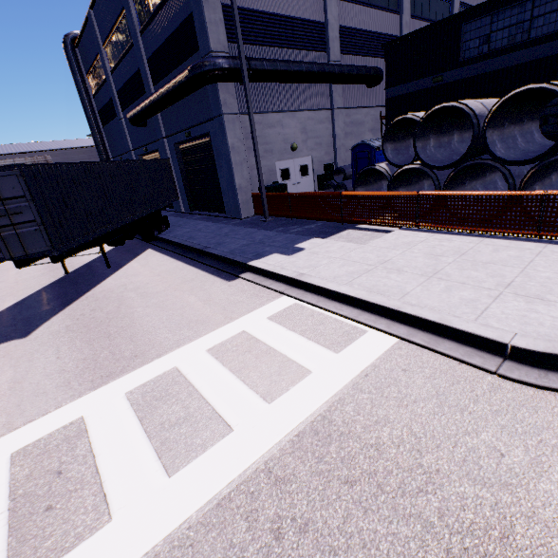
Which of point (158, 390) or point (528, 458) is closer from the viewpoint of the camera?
point (528, 458)

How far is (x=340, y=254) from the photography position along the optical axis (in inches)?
331

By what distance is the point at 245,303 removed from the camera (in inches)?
277

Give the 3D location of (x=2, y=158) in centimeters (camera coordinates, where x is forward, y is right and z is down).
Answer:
(4304, -4011, -1739)

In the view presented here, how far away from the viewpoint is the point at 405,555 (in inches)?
97.0

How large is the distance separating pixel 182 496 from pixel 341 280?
4906 millimetres

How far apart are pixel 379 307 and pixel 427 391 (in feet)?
6.27

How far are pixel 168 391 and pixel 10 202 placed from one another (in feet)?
23.0

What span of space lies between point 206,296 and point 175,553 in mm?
5466

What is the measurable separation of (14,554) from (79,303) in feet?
22.2

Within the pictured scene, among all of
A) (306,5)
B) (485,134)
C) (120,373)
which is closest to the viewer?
(120,373)

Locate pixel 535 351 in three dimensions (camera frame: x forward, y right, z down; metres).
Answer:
(3.97, 3.29, 0.93)

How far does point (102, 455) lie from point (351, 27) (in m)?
24.0

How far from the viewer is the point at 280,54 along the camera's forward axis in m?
15.8

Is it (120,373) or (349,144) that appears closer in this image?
(120,373)

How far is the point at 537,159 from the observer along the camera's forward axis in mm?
8348

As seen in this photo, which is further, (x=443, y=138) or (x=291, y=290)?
(x=443, y=138)

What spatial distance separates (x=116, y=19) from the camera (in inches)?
782

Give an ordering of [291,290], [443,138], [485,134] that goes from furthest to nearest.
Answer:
[443,138] → [485,134] → [291,290]

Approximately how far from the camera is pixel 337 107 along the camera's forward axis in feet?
61.7

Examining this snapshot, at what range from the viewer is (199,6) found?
12.8 metres

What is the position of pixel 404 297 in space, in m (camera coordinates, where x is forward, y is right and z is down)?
(5.72, 2.34, 0.34)

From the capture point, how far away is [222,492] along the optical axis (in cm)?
310
